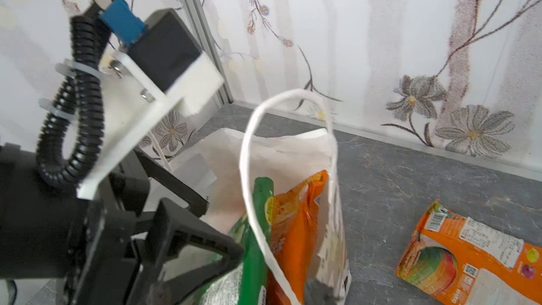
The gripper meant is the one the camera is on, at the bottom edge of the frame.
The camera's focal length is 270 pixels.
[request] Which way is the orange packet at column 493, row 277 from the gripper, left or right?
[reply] Right
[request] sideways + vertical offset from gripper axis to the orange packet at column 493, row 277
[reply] Right by 31.6cm, down by 19.0cm
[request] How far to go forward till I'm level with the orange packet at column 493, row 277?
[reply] 15.4cm
